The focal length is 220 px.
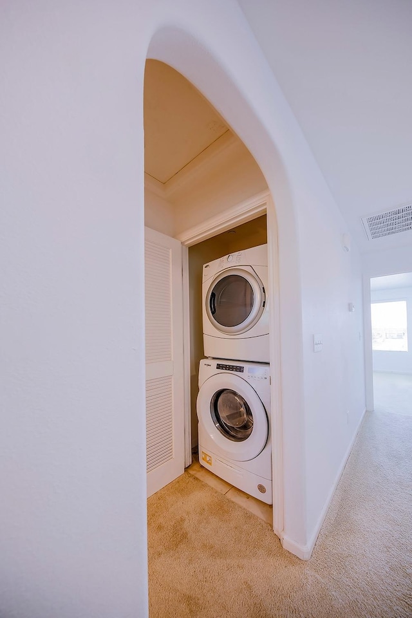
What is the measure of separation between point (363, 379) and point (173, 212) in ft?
11.1

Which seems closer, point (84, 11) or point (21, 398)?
point (21, 398)

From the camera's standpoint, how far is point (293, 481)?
1.19 metres

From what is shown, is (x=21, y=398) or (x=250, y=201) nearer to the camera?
(x=21, y=398)

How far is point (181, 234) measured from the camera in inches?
76.3

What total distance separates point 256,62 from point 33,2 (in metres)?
0.97

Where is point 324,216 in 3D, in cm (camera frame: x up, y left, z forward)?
(70, -90, 169)

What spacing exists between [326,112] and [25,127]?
4.97ft

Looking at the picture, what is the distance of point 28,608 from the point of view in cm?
28

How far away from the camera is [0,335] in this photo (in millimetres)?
279

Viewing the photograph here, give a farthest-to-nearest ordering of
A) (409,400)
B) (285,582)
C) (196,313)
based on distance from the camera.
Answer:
1. (409,400)
2. (196,313)
3. (285,582)

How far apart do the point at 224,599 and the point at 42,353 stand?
1436 mm

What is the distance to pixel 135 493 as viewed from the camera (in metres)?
0.42

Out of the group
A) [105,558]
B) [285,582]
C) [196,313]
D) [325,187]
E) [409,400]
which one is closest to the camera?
[105,558]

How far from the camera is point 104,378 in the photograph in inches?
15.1

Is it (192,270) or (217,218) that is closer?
(217,218)

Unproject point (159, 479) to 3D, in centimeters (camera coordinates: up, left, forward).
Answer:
(-128, 34, 166)

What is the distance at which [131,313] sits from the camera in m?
0.43

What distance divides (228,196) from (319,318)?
1064 millimetres

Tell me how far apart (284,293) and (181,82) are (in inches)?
45.7

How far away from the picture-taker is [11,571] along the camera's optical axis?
0.27 m

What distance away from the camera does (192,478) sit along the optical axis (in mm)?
1788

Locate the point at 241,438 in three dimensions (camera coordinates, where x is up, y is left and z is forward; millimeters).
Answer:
(-969, -267, 1659)
